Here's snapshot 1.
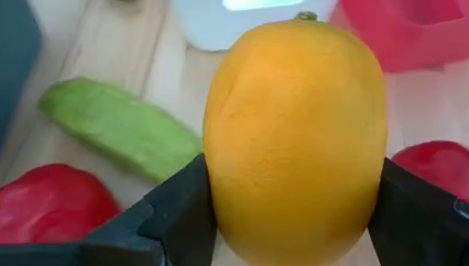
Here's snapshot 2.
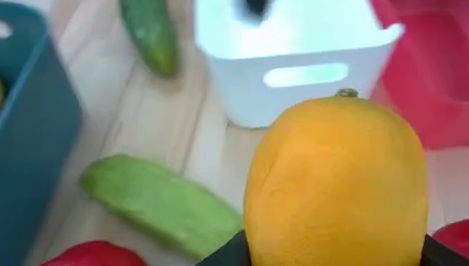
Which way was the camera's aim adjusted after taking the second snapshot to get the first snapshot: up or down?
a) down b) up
a) down
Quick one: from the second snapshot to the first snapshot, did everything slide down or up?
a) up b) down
a) up
